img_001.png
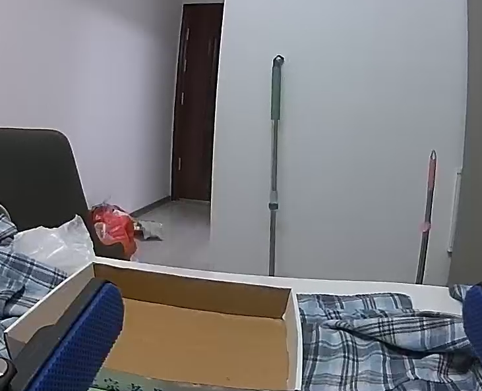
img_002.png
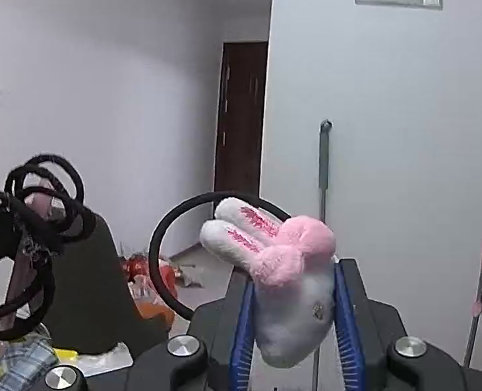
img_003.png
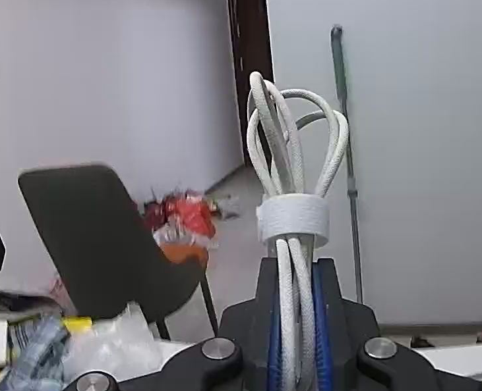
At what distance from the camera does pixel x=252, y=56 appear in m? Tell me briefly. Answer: Close to 3.98 m.
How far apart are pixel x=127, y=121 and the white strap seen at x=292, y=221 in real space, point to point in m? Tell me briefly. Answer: Roughly 2.62 m in a straight line.
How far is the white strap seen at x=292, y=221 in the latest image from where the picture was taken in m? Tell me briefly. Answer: Around 0.12 m.
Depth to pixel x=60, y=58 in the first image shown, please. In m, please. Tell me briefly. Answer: 2.33 m from the camera.
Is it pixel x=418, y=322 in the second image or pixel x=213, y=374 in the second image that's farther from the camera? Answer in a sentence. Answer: Pixel x=418, y=322 in the second image is more distant.
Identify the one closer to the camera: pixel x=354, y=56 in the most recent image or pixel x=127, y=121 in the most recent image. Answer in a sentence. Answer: Pixel x=354, y=56 in the most recent image sits closer.
